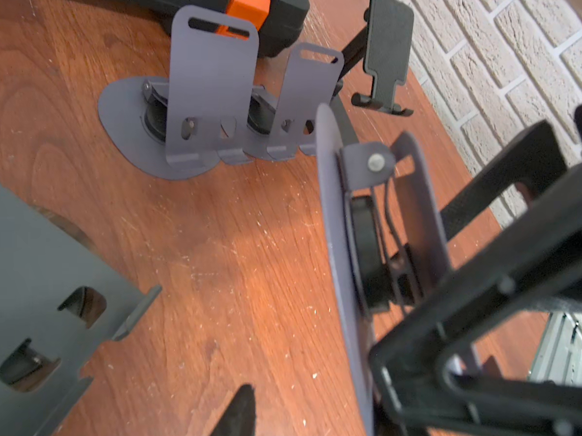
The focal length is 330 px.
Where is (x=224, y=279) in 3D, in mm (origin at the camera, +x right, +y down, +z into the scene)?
(-43, 38, 227)

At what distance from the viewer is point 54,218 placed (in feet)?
0.597

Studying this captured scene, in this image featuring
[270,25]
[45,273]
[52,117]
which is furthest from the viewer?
[270,25]

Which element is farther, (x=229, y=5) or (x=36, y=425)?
(x=229, y=5)

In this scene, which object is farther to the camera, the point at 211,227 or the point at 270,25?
the point at 270,25

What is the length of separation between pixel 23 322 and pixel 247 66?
0.537ft

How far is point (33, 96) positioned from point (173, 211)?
0.101m

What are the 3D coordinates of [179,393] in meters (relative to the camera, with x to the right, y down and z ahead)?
(-0.058, 0.087, 0.184)

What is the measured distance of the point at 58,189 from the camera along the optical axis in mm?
196

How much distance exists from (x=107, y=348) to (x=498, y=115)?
0.658m

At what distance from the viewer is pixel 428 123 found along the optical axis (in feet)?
1.809

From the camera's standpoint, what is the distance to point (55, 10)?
241 millimetres

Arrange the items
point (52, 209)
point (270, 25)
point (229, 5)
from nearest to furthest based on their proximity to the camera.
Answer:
point (52, 209), point (229, 5), point (270, 25)

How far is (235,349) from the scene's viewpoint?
210mm

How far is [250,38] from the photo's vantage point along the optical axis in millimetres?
201

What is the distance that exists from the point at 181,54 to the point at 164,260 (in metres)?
0.112

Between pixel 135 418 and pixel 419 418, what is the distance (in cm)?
14.9

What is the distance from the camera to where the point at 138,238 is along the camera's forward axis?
0.682ft

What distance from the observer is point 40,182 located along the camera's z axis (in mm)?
193

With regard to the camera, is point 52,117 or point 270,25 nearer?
point 52,117

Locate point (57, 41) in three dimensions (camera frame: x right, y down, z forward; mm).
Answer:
(-155, -112, 233)

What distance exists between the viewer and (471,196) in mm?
130
